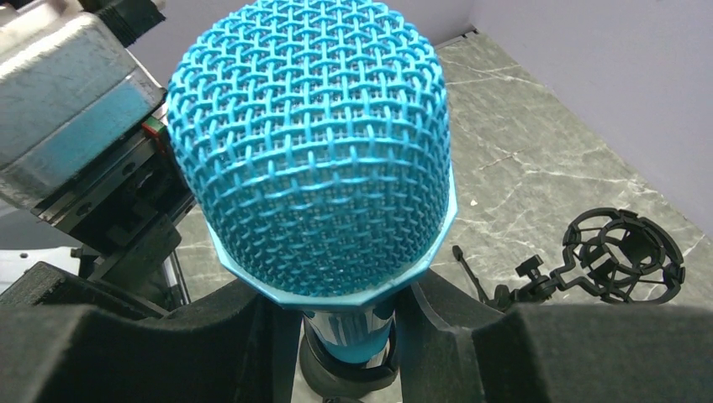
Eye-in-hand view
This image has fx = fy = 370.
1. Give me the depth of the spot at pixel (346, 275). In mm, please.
74 mm
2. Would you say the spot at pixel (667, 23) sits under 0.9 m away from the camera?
yes
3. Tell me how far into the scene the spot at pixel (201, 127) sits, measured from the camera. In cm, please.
6.1 cm
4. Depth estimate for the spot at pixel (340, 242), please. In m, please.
0.069 m
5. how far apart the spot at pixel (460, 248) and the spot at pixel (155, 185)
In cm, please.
43.9 cm
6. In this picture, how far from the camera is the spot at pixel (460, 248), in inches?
20.9 in
